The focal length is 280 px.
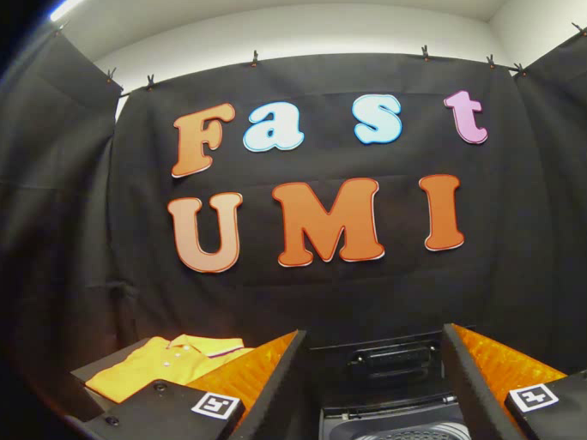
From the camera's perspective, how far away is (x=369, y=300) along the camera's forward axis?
900mm

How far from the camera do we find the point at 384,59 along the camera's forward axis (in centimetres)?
99.3

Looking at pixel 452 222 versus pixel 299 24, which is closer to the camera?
pixel 452 222

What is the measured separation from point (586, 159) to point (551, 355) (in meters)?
1.100

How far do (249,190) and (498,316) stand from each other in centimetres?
112.8

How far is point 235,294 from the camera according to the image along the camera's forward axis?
38.14 inches

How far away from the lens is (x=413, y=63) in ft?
3.204

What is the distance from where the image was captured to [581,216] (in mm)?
667

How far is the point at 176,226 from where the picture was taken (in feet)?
3.324

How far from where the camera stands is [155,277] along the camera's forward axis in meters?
1.024

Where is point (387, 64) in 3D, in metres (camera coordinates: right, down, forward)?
(0.361, -0.795, 0.989)

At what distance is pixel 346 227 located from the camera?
92.5 centimetres

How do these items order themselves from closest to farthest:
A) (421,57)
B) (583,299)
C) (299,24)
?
1. (583,299)
2. (421,57)
3. (299,24)

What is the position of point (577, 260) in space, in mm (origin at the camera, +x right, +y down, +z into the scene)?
(1147, 217, 671)

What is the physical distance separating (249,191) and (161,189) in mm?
394

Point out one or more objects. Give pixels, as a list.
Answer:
- yellow shirt (165, 364)

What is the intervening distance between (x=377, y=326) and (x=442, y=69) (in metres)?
1.306
